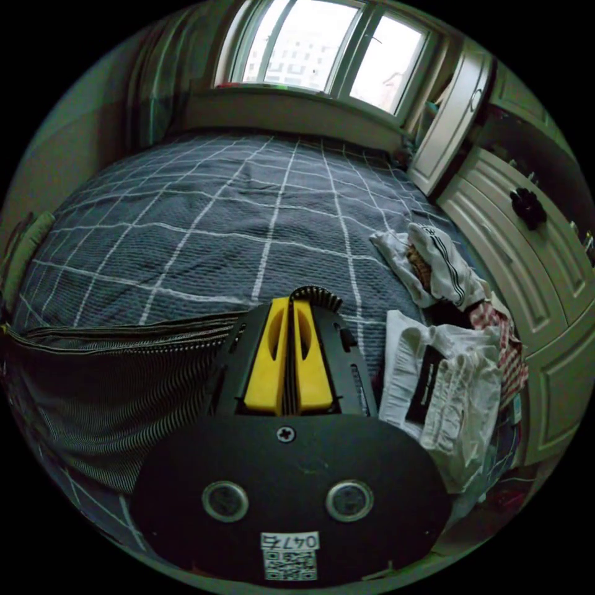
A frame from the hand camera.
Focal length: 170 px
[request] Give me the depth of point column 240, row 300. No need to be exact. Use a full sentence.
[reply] The range from the camera to point column 240, row 300 is 44 cm.
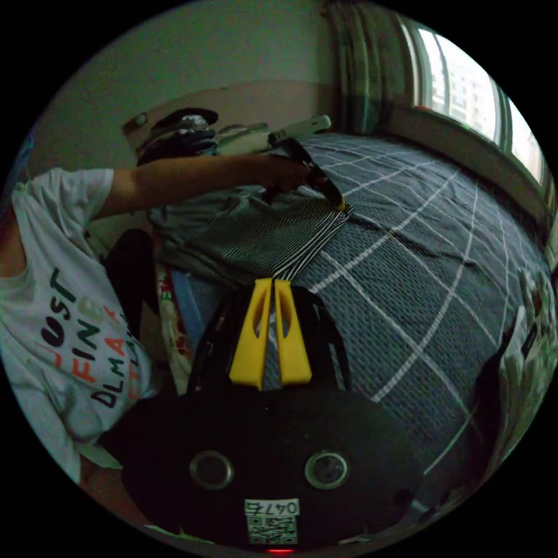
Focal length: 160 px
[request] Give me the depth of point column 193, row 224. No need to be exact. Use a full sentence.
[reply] The range from the camera to point column 193, row 224 is 62 cm.
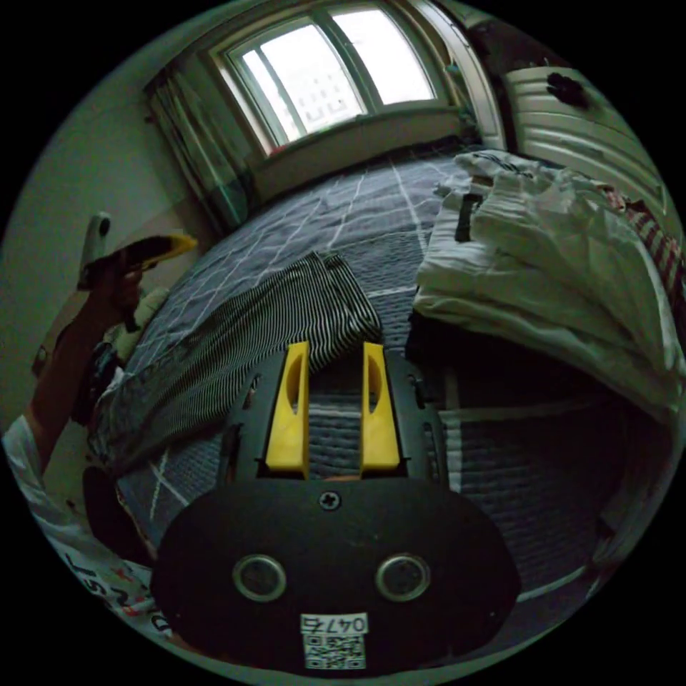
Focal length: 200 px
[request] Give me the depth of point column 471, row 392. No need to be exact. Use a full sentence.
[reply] The range from the camera to point column 471, row 392 is 23 cm.
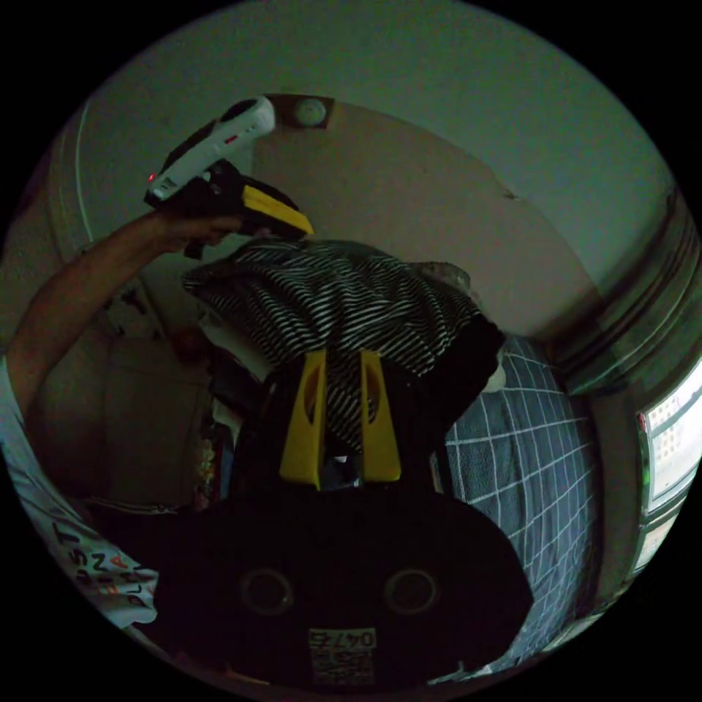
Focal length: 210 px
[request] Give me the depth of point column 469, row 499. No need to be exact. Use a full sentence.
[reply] The range from the camera to point column 469, row 499 is 62 cm.
